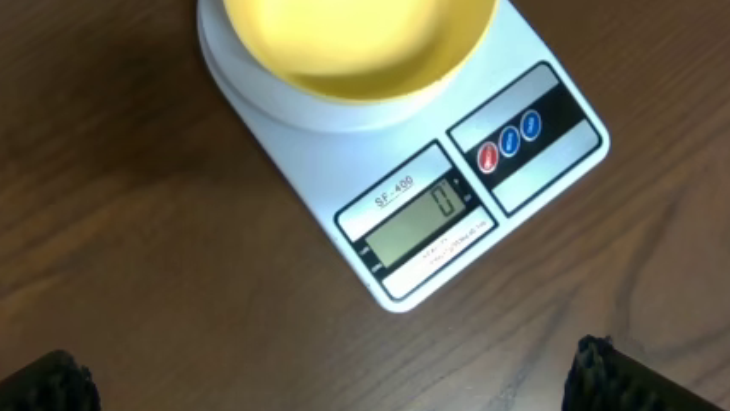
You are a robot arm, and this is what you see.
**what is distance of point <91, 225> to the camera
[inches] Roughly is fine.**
Close to 11 in.

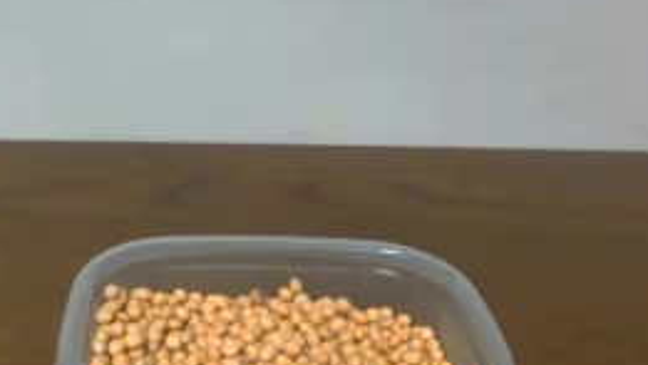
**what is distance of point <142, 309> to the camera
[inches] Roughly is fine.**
Close to 12 in.

